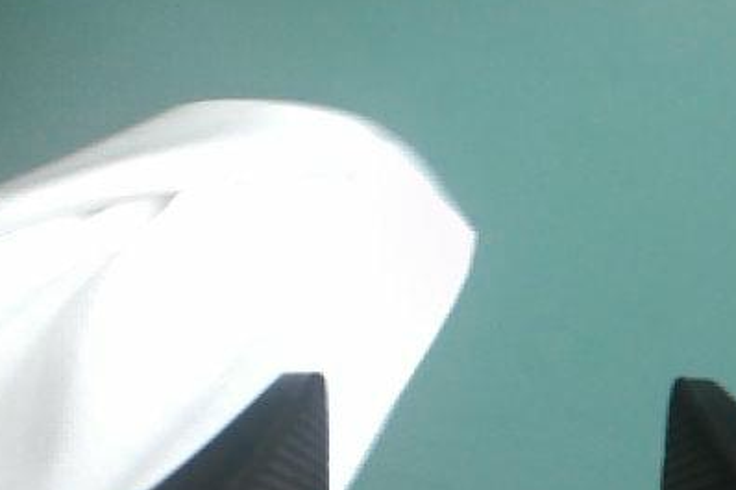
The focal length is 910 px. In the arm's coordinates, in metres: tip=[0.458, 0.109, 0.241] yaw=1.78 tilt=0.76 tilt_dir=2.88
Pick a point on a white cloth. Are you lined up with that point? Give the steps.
White cloth: pixel (102, 304)
Where the gripper would land if it went straight down: (264, 461)
Offset right in the image ≈ -0.049 m
Offset up in the image ≈ 0.036 m
Image right, in the arm's axes = (cos(yaw), sin(yaw)) = (cos(1.78), sin(1.78)) = (-0.208, 0.978)
Image up, in the arm's axes = (-sin(yaw), cos(yaw)) = (-0.978, -0.208)
Move = offset right · image right + offset up · image up = -0.049 · (-0.208, 0.978) + 0.036 · (-0.978, -0.208) = (-0.025, -0.055) m
New position = tip + move = (0.458, 0.109) + (-0.025, -0.055) = (0.433, 0.054) m
Length of the move = √((-0.025)² + (-0.055)²) = 0.060 m
Lined up (within 0.02 m)? 0.060 ≥ 0.02, so no
